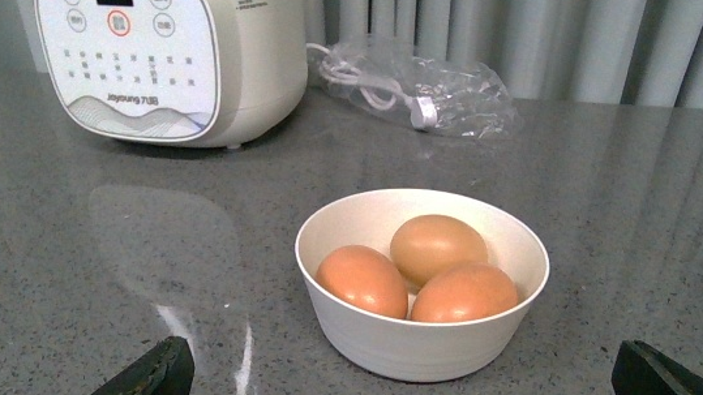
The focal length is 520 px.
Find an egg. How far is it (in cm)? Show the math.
Location: (355, 273)
Edge pixels: (325, 258), (407, 299)
Span in pixels = √((407 - 325)² + (299 - 258)²) = 92 px
Real span ≈ 4.4 cm
Depth = focal length × real span / span in pixels = 520 × 4.4 / 92 = 24.9 cm
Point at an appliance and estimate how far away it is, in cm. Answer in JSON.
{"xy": [172, 16], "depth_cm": 37.7}
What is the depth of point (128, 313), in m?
0.276
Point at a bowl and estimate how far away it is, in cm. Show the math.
Location: (395, 348)
Edge pixels: (307, 285), (543, 285)
Span in pixels = 543 - 307 = 236 px
Real span ≈ 10.5 cm
Depth = focal length × real span / span in pixels = 520 × 10.5 / 236 = 23.1 cm
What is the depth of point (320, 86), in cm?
65.0
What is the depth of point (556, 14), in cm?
60.3
